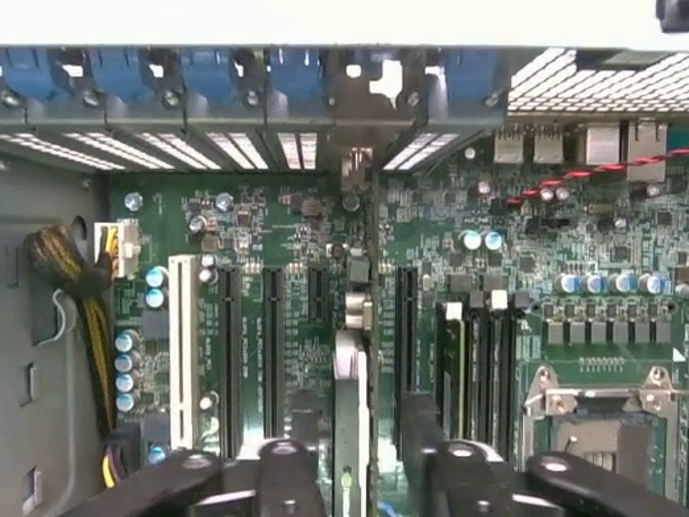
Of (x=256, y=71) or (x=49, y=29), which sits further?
(x=256, y=71)

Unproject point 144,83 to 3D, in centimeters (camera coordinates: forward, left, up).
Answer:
(11.9, 4.7, 4.1)

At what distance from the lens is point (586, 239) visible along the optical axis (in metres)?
0.25

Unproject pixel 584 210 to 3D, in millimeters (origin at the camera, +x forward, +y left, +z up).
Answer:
(247, -113, 23)

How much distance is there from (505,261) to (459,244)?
0.92 inches

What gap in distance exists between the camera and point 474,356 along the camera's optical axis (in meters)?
0.24

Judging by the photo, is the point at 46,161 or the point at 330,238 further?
the point at 330,238

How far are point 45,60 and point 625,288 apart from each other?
0.24 m

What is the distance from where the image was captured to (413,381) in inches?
9.57

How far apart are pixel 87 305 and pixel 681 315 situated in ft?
0.90

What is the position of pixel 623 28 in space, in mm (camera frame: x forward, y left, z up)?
(93, -50, 41)

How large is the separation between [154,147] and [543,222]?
0.544ft

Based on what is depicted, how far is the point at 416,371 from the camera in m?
0.24

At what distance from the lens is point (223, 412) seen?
0.24 m

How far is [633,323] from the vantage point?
24.8 cm

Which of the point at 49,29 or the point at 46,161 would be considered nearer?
the point at 49,29

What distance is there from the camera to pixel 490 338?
0.24m

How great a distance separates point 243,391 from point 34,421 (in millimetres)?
86

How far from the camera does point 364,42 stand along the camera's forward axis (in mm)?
91

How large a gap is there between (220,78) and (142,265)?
14.0 cm

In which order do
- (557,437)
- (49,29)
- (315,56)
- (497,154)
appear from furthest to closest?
(557,437) > (497,154) > (315,56) > (49,29)

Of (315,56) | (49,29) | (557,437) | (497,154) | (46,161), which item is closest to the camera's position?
(49,29)

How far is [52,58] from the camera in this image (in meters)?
0.12
